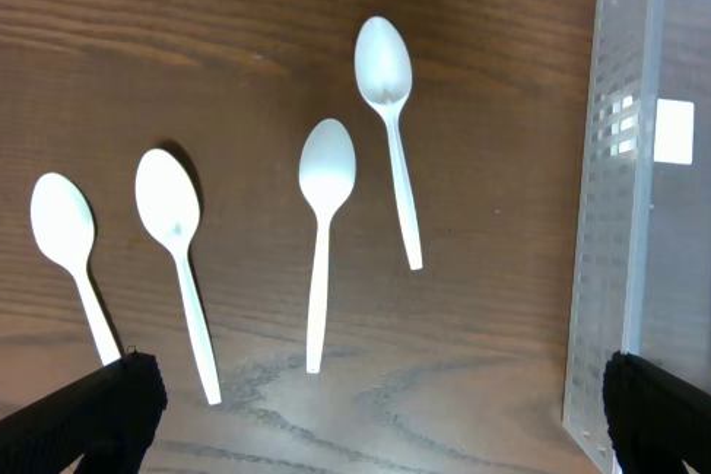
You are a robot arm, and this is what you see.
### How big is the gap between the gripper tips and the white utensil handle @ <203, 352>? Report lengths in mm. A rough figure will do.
248 millimetres

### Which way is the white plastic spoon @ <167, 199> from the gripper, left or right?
left

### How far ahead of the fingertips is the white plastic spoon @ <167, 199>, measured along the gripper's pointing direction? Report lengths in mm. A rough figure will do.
207 millimetres

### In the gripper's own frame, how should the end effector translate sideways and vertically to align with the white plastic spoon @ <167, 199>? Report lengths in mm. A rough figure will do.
left: 135 millimetres, down: 54 millimetres

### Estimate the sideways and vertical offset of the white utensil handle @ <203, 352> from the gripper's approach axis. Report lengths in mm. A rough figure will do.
left: 113 millimetres, down: 146 millimetres

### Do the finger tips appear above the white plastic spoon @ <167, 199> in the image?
no

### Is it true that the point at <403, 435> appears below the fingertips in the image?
yes

